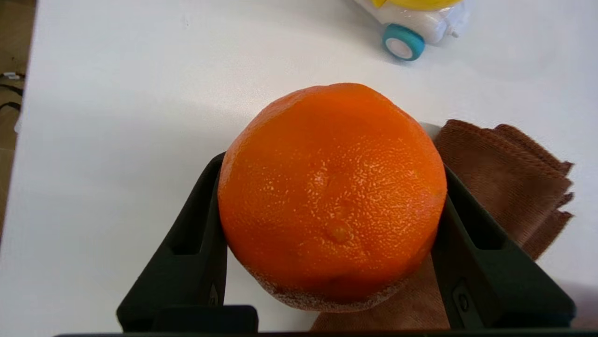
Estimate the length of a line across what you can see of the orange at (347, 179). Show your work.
True size ~ 6.4 cm
Edges: (255, 278), (409, 115)
Size in pixels = sqrt((409 - 255)**2 + (278 - 115)**2) = 224 px
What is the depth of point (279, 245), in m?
0.076
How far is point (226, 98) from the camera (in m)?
0.179
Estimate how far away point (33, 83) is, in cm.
17.1
